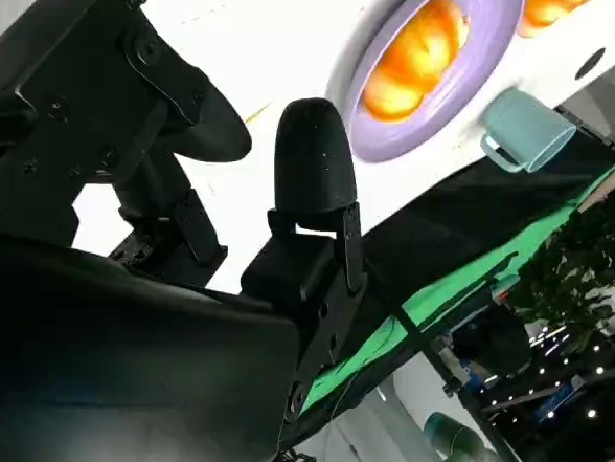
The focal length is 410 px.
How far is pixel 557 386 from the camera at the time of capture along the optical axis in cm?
542.2

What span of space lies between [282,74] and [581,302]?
13.166 ft

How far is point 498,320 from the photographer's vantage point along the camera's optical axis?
9.458ft

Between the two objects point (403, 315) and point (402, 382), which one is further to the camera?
point (402, 382)

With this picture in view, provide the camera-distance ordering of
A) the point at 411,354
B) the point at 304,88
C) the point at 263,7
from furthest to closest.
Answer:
the point at 411,354 > the point at 304,88 > the point at 263,7

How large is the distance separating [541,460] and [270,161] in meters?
6.438

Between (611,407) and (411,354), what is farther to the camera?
(611,407)

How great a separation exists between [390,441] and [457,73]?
1676mm

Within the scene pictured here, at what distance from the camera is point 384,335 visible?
0.931 meters

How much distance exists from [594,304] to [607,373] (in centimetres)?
239.5

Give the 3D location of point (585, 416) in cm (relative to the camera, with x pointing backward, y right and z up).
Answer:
(-510.9, 349.4, -233.7)

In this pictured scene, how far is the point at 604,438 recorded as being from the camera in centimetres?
486.0

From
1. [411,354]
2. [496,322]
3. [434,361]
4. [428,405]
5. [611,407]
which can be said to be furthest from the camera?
[611,407]

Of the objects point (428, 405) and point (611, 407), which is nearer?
point (428, 405)

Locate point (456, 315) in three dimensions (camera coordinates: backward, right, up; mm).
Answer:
(-1389, 506, -288)

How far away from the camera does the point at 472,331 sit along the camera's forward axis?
304.4 centimetres

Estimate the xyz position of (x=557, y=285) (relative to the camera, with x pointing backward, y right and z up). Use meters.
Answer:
(-3.511, 2.164, -0.471)

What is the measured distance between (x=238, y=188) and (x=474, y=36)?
26.0cm

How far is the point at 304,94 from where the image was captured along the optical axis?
0.311m

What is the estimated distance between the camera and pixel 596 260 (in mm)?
3351

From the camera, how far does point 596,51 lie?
0.616 metres

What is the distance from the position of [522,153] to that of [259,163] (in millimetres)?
365

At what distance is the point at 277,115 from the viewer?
0.310m
